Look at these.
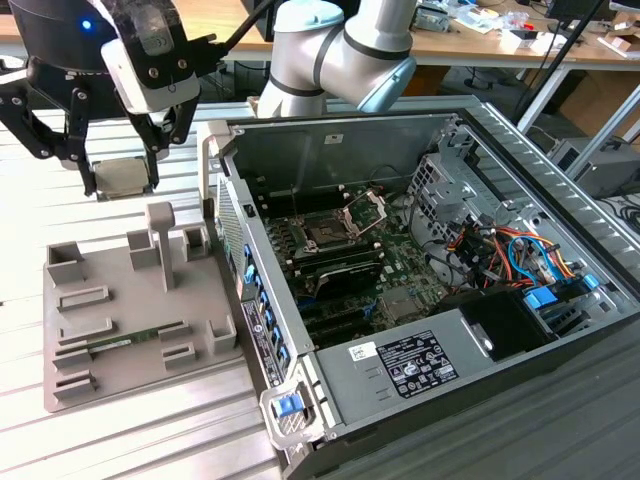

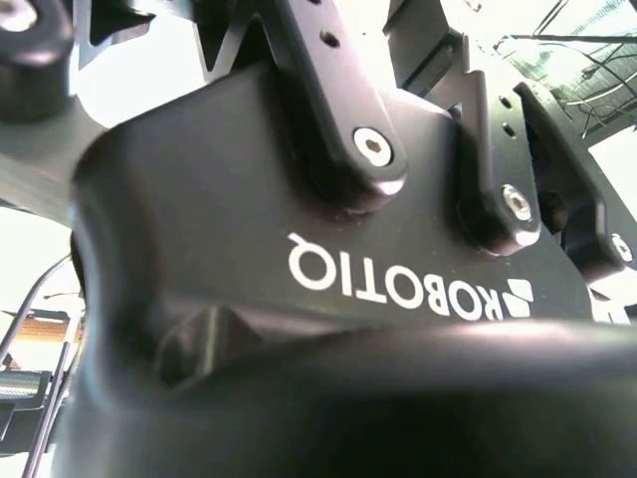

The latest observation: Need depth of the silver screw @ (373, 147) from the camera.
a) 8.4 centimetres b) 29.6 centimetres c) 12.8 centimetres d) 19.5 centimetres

a

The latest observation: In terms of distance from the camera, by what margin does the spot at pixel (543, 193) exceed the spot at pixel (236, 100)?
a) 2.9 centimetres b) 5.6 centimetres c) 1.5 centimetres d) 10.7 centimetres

b

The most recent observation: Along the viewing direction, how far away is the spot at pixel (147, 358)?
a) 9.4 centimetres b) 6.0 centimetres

b

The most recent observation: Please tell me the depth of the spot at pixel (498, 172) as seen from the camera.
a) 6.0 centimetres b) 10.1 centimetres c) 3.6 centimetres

b

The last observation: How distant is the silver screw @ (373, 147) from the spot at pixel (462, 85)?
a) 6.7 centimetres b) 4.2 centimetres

a

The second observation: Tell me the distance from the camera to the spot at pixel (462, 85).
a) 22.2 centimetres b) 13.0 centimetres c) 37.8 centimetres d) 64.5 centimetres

b

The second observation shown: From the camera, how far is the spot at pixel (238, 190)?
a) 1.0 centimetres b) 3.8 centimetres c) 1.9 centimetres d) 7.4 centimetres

d

